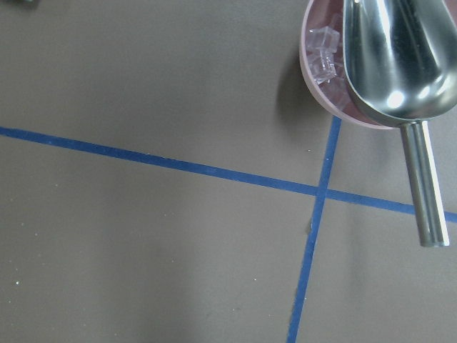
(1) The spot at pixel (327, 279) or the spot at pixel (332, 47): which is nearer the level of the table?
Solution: spot at pixel (327, 279)
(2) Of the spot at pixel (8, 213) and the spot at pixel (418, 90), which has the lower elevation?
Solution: spot at pixel (8, 213)
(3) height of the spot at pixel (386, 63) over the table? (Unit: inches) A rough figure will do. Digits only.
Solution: 3
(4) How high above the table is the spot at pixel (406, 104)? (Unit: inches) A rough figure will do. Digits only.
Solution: 4
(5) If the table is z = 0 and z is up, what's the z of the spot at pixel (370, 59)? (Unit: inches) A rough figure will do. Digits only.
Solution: 3
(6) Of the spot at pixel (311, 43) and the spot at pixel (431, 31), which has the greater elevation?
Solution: spot at pixel (431, 31)
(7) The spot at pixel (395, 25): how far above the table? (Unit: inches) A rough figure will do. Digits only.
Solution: 3
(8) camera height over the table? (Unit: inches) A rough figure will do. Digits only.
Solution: 14
